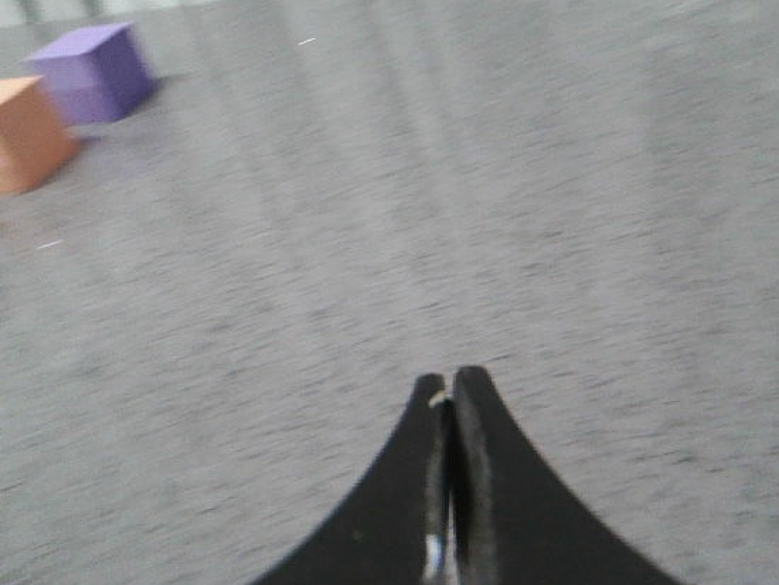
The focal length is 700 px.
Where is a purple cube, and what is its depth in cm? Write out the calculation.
Pixel: (92, 68)
Endpoints: (71, 31), (124, 113)
Size in the image = sqrt((124 - 71)**2 + (113 - 31)**2) = 98 px
Actual size ~ 7.7 cm
Depth = focal length * actual size / size in the image = 700 * 7.7 / 98 = 55.0 cm
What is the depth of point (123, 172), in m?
0.495
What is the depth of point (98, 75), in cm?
55.4
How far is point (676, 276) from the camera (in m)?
0.305
